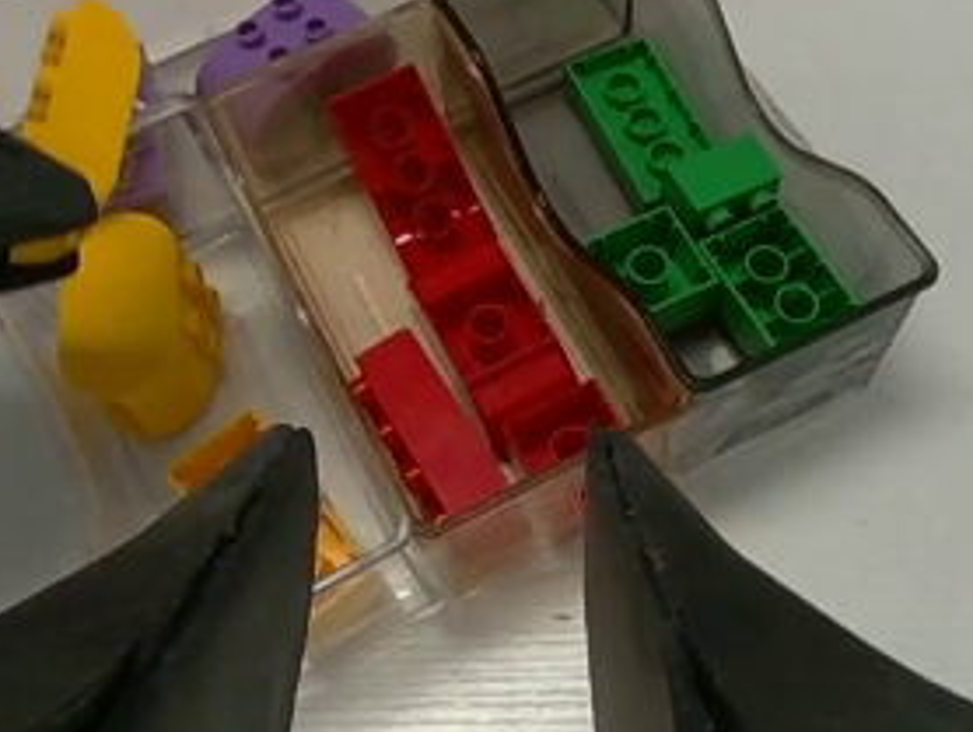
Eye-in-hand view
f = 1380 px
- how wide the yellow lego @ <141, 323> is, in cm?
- about 4.7cm
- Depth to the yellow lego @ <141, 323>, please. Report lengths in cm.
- about 40.4cm
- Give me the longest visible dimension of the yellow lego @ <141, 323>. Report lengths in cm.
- about 6.8cm
